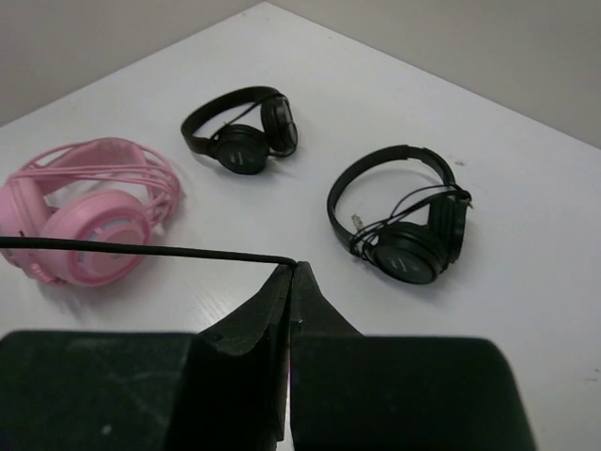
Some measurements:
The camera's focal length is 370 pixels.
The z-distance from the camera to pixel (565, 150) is 18.8 in.
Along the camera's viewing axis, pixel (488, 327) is 13.8 in out.
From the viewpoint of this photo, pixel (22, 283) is 16.2 in away.
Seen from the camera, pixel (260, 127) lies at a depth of 21.2 in.
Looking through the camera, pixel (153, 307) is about 15.1 in away.
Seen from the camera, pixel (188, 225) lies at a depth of 17.6 in.
